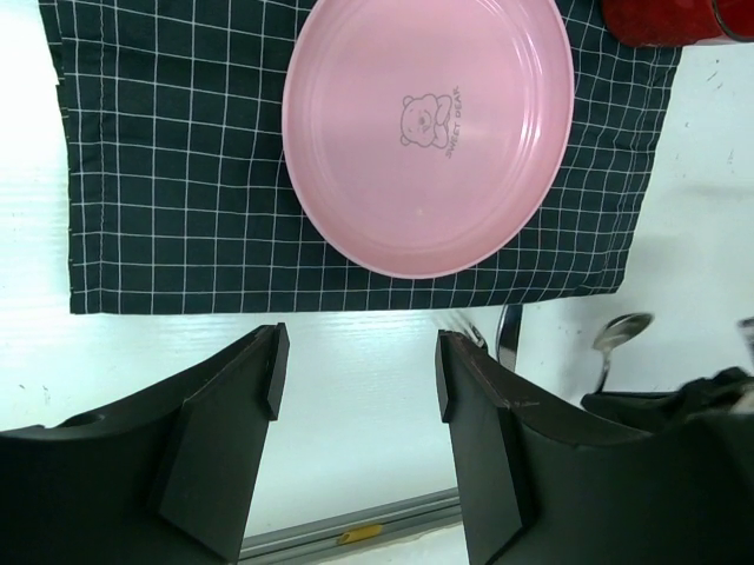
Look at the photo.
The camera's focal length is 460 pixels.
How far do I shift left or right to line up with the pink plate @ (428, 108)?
Right: 3.7 cm
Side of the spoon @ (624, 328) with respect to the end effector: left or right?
Right
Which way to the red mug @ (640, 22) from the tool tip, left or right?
Right
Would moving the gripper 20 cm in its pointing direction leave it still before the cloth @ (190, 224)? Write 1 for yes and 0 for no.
0
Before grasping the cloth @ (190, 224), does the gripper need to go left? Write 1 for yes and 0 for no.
1
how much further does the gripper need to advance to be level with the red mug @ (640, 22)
24.2 cm
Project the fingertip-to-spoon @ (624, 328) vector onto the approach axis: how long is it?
15.8 cm
